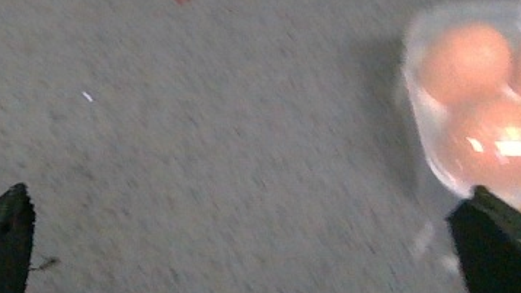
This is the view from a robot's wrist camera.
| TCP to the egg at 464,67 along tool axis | 16 centimeters |
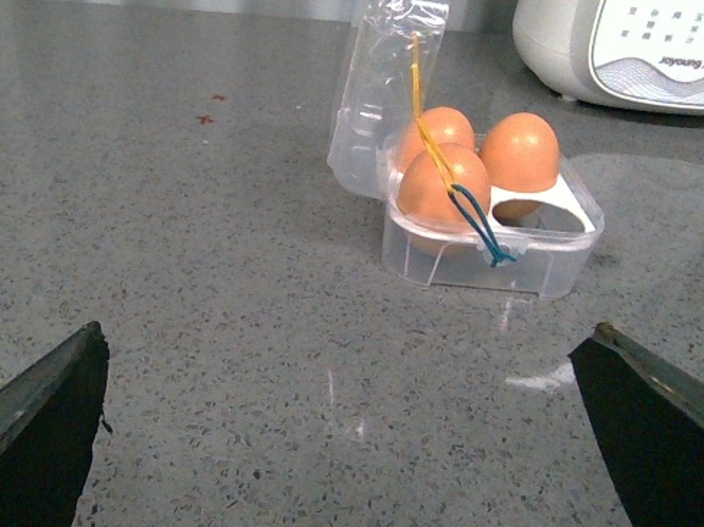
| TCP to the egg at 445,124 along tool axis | 20 centimeters |
